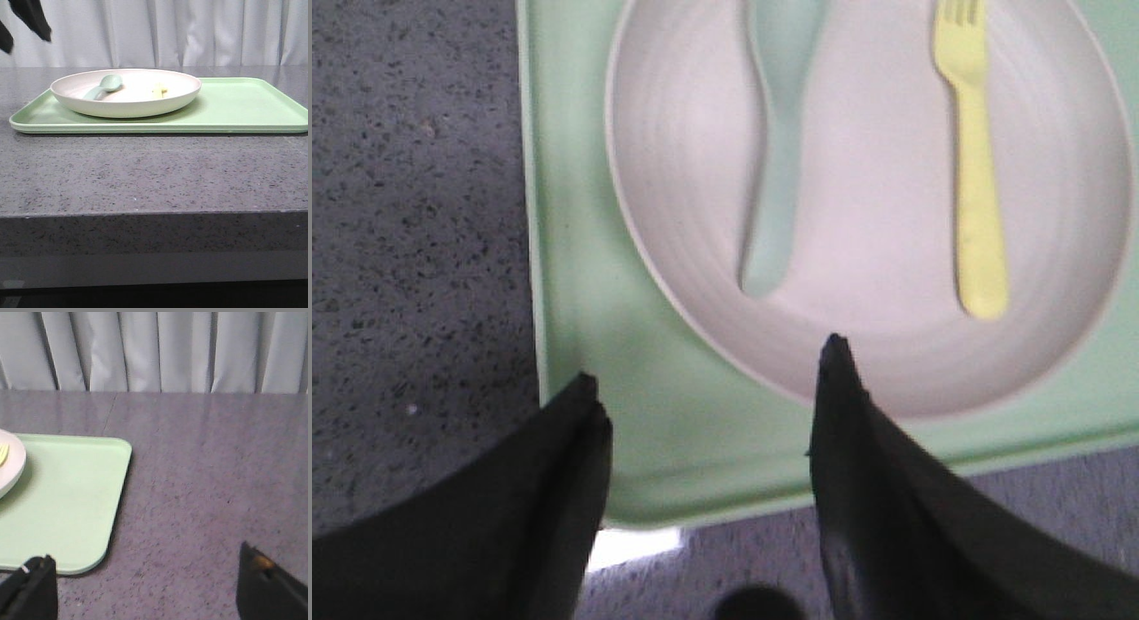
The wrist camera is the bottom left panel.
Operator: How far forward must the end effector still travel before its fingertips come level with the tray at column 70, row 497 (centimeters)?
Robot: ~32.6 cm.
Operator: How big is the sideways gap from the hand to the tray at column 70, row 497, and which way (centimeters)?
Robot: Left 9.1 cm.
